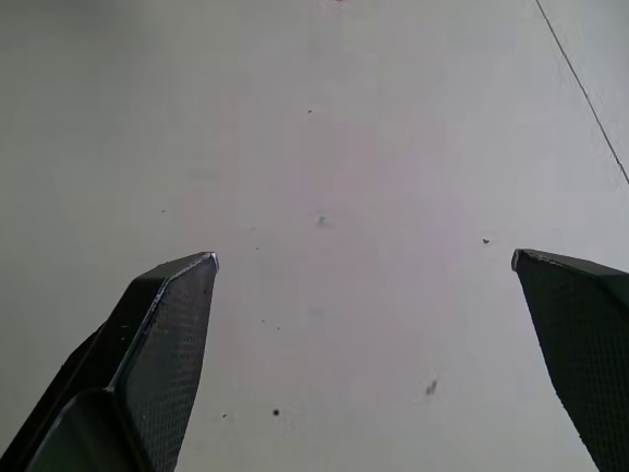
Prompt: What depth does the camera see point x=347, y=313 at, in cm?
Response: 16.2 centimetres.

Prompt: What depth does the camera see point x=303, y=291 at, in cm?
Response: 15.9 centimetres.

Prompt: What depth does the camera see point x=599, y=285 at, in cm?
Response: 7.3 centimetres.

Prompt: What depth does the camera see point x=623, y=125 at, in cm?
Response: 27.7 centimetres.

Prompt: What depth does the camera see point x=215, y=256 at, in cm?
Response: 10.1 centimetres.

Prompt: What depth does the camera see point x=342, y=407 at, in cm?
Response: 14.5 centimetres.

